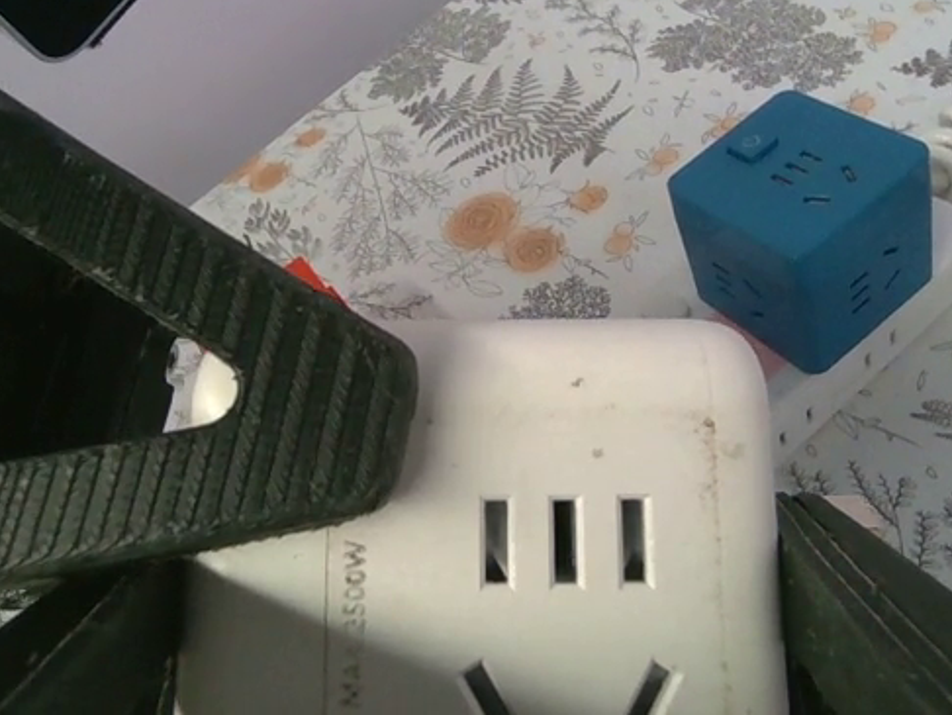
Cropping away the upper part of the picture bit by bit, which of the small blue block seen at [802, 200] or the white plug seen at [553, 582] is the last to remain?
The white plug

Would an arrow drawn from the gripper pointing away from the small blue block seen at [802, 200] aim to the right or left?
Left

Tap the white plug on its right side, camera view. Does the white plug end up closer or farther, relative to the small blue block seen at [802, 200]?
Farther

